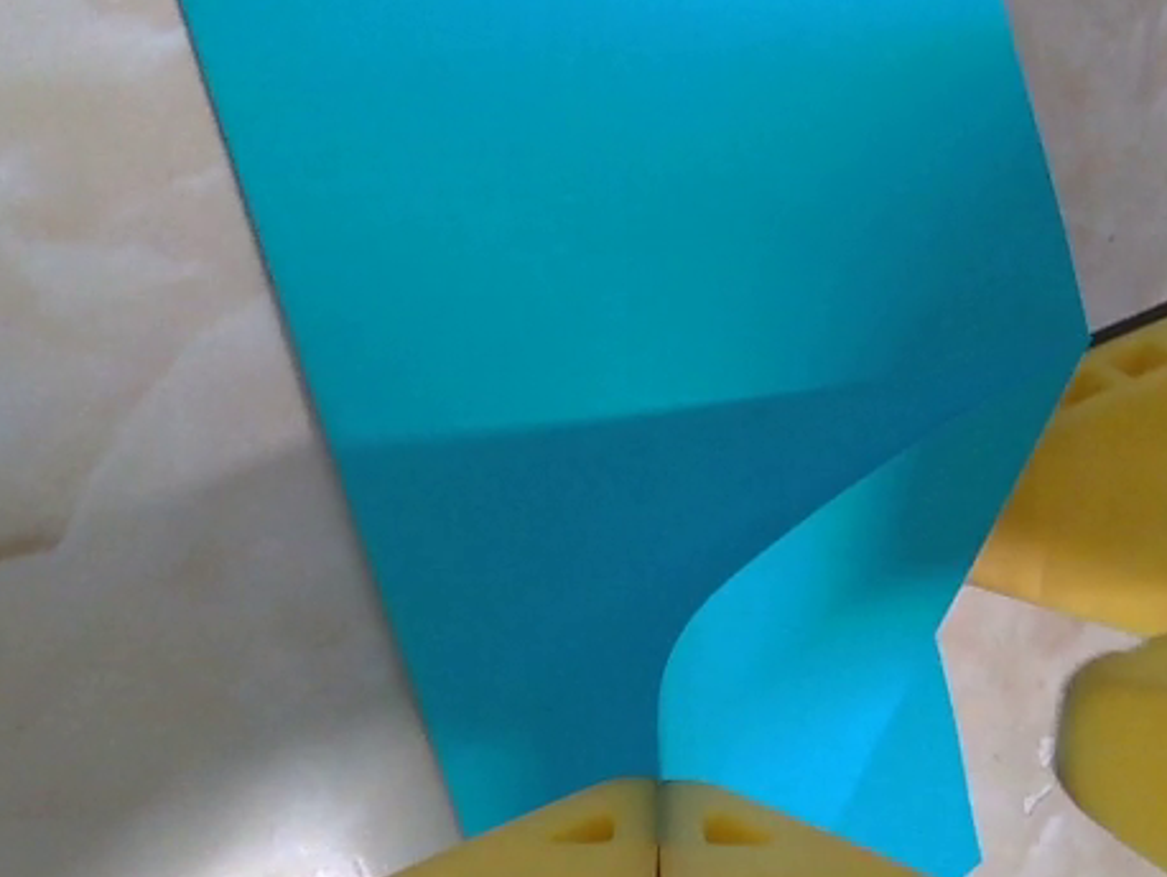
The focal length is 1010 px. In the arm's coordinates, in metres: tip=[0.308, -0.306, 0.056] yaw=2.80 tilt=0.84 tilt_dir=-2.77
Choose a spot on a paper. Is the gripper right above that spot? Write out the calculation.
Paper: pixel (617, 230)
Going straight down, the gripper lands at: (455, 757)
Gap right in the picture ~ 0.015 m
Gap up in the picture ~ 0.066 m
Picture right, in the arm's axes = (cos(yaw), sin(yaw)) = (cos(2.80), sin(2.80)) = (-0.942, 0.335)
Picture up, in the arm's axes = (-sin(yaw), cos(yaw)) = (-0.335, -0.942)
Move = gap right * picture right + gap up * picture up = 0.015 * (-0.942, 0.335) + 0.066 * (-0.335, -0.942) = (-0.036, -0.057) m
Target = tip + move = (0.308, -0.306) + (-0.036, -0.057) = (0.272, -0.363) m
Distance to move = sqrt((-0.036)**2 + (-0.057)**2) = 0.067 m
Lined up (within 0.02 m)? 0.067 >= 0.02, so no
